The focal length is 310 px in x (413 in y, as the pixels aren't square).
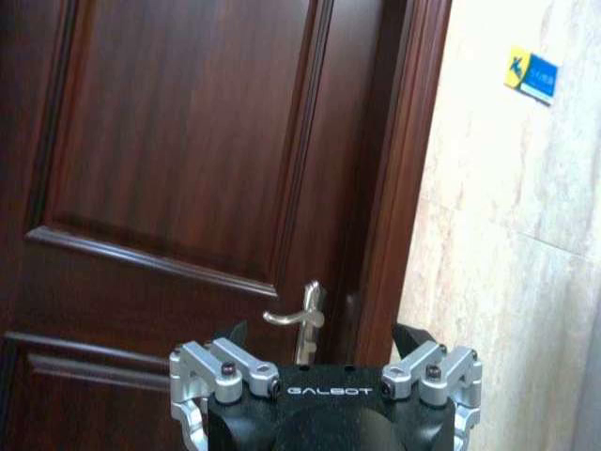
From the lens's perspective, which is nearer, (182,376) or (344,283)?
(182,376)

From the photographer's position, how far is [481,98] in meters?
0.567

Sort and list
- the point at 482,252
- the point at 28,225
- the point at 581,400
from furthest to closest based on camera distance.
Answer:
the point at 581,400
the point at 482,252
the point at 28,225

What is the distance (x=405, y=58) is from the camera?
1.720 ft

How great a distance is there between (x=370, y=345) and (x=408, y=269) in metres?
0.123

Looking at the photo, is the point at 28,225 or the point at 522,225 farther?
the point at 522,225

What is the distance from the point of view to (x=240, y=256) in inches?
22.40

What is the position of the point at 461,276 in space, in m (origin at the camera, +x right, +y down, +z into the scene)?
(0.291, 0.067, 0.569)

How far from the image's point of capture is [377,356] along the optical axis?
51.6 centimetres

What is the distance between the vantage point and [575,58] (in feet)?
2.007

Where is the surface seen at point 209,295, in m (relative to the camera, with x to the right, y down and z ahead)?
(-0.174, 0.091, 0.553)

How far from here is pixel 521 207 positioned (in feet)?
1.950

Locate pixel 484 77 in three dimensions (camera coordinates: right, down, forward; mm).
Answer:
(332, -211, 567)

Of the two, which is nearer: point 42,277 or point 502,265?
point 42,277

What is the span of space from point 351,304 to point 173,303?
317 mm

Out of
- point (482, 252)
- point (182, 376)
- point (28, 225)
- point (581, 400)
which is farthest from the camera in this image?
point (581, 400)

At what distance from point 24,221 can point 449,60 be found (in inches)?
29.29

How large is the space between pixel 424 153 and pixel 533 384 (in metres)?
0.429

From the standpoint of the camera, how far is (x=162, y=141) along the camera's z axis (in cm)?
53.2

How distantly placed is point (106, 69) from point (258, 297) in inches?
15.40

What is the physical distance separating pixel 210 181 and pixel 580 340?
0.789 metres

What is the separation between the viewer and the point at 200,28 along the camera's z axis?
1.777 ft

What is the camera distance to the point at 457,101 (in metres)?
0.557
